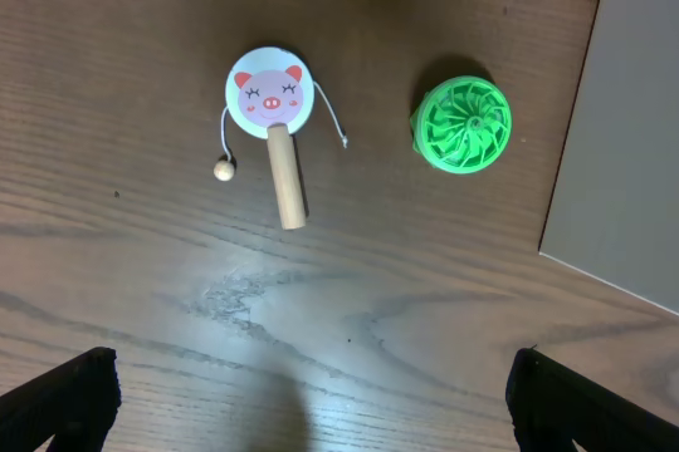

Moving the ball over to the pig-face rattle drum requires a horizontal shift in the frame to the left.
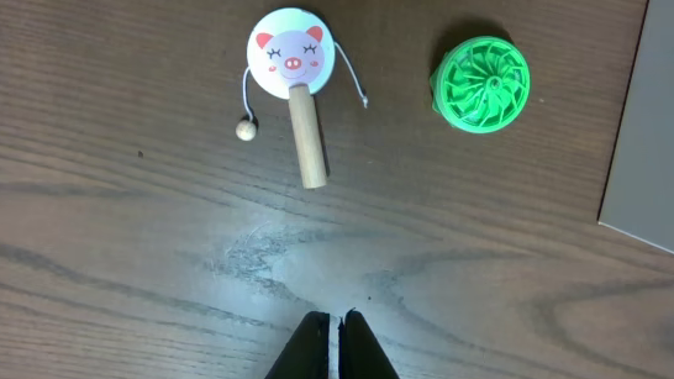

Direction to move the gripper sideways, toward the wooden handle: left.
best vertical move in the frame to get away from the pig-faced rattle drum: down
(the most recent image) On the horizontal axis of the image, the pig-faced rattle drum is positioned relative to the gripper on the left.
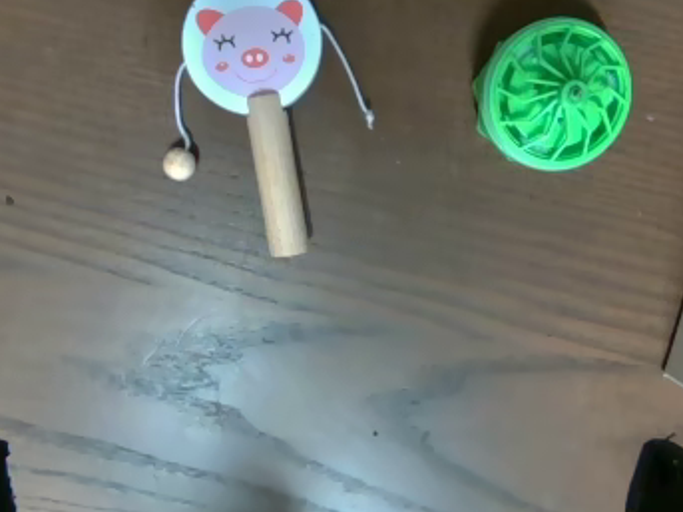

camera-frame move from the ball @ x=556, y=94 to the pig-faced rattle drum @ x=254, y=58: 4.1 inches left, 0.6 inches up and 0.5 inches forward
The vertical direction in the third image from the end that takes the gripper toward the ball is up.
